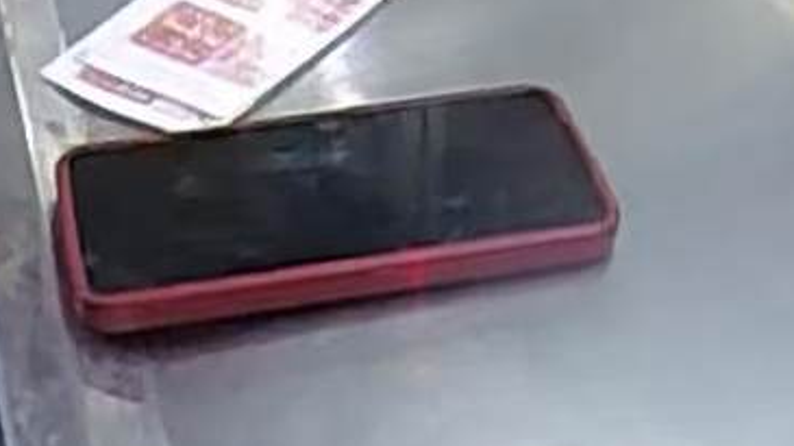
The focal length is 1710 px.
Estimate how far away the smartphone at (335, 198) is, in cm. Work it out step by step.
Opposite edges: (55, 248), (601, 169)
Physical span across the view ≈ 17.2 cm
Span in pixels = √((601 - 55)² + (248 - 169)²) = 552 px
Distance = focal length × physical span / span in pixels = 1710 × 17.2 / 552 = 53.3 cm
